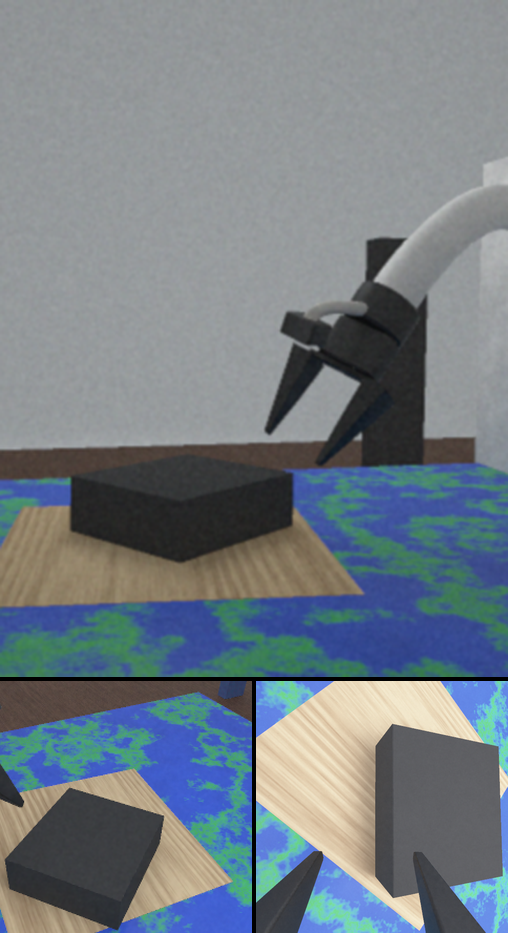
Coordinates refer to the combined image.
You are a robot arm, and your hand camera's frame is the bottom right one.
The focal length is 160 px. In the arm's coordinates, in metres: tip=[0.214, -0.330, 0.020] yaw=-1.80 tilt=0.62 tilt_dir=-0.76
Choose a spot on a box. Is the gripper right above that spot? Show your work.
Box: pixel (436, 808)
Going straight down, the gripper lands at: (348, 836)
Offset right in the picture ~ 0.092 m
Offset up in the picture ~ 0.037 m
Picture right, in the arm's axes = (cos(yaw), sin(yaw)) = (cos(-1.80), sin(-1.80)) = (-0.227, -0.974)
Picture up, in the arm's axes = (-sin(yaw), cos(yaw)) = (0.974, -0.227)
Move = offset right * picture right + offset up * picture up = 0.092 * (-0.227, -0.974) + 0.037 * (0.974, -0.227) = (0.015, -0.098) m
Target = tip + move = (0.214, -0.330) + (0.015, -0.098) = (0.229, -0.428) m
Distance to move = sqrt(0.015**2 + (-0.098)**2) = 0.099 m
Lined up (within 0.02 m)? 0.099 >= 0.02, so no
